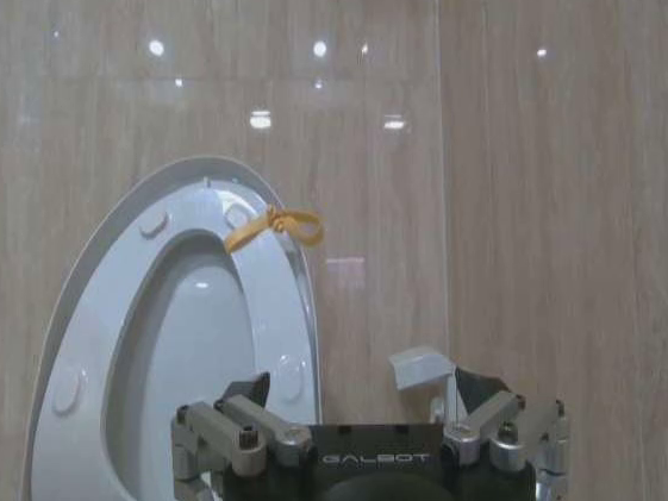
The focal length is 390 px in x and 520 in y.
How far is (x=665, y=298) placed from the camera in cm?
32.1

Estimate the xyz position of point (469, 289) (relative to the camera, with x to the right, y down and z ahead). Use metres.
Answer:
(0.280, 0.060, 0.777)

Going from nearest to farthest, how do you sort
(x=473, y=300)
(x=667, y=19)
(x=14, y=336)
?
(x=667, y=19) < (x=473, y=300) < (x=14, y=336)

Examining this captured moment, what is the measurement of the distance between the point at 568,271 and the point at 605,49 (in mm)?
189

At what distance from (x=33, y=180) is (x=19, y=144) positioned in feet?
0.240

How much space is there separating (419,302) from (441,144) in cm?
30.2

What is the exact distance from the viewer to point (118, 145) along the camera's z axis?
36.52 inches

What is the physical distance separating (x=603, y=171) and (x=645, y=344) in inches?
5.54

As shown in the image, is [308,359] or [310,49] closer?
[308,359]

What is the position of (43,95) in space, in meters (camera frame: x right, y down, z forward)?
(-0.685, -0.273, 0.934)

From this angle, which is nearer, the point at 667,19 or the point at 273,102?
the point at 667,19

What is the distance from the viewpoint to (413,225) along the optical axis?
93.7cm

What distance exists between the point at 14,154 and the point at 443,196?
39.88 inches

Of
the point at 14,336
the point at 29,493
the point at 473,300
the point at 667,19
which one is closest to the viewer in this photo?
the point at 667,19

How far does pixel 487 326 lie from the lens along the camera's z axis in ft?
2.247

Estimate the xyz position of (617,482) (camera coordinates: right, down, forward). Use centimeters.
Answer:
(29.3, 18.0, 37.5)

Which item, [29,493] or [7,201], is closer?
[29,493]

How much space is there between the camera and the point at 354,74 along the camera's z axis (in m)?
0.964

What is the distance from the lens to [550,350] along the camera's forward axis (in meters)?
0.490

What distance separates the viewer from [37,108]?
93.0cm

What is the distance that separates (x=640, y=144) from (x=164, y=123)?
922 millimetres

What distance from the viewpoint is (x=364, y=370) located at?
0.899 m

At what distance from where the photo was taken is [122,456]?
54.8cm
